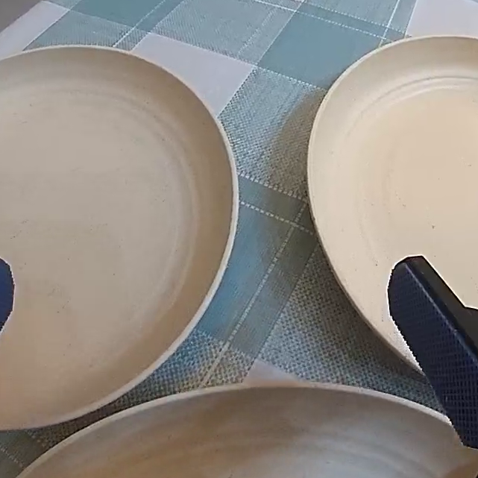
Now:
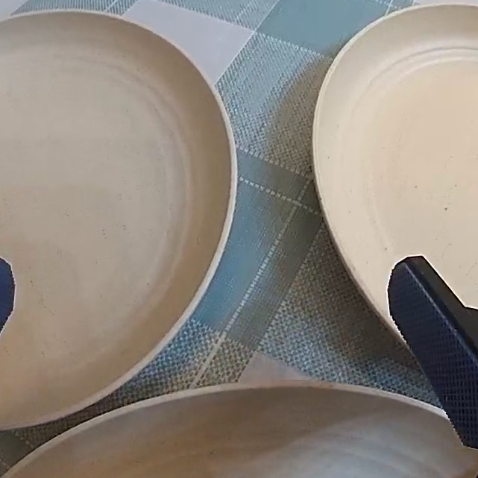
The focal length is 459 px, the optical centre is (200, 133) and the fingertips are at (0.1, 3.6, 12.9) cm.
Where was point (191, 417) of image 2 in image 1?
[196, 415]
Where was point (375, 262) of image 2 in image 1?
[367, 276]
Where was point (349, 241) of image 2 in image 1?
[342, 258]
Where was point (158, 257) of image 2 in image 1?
[164, 272]
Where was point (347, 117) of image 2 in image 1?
[340, 143]
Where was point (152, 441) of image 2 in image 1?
[159, 439]
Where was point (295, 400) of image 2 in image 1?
[294, 401]
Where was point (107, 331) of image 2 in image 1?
[117, 341]
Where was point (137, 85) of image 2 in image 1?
[144, 114]
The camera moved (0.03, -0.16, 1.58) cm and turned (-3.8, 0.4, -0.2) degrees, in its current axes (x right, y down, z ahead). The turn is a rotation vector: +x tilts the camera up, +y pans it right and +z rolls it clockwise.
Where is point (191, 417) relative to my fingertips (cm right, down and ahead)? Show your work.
In image 1: (196, 415)
Lens distortion: noticeable, but triangulation still works here
Without the rotation = (196, 415) rotated by (3.8, -0.4, 0.2) degrees = (192, 375)
Disparity in y = 375 - 417 = -42 px
Pixels from centre = 375 - 133 = 242 px
Depth = (focal length × move down - pixels from centre × move ahead) / disparity = (459 × (-0.16) - 242 × 1.58) / (-42) = (-73.44 - 382.36) / (-42) = -455.8 / (-42) = 10.9 cm
Right of the camera ≈ -0.2 cm
Down from the camera ≈ 7.9 cm
Offset = (right, down, depth) - fingertips = (-0.2, 7.9, 10.9) - (0.1, 3.6, 12.9) = (-0.3, 4.3, -2.0) cm
Would closing now pinch that exact spot? no
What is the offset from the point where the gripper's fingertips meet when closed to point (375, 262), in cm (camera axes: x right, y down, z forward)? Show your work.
In image 1: (367, 276)
Lens distortion: too large to triangulate
Depth ≈ 15.0 cm
Right of the camera ≈ 6.2 cm
Down from the camera ≈ 4.6 cm
Offset = (right, down, depth) - fingertips = (6.2, 4.6, 15.0) - (0.1, 3.6, 12.9) = (6.1, 1.0, 2.1) cm
Would closing now pinch that exact spot? no
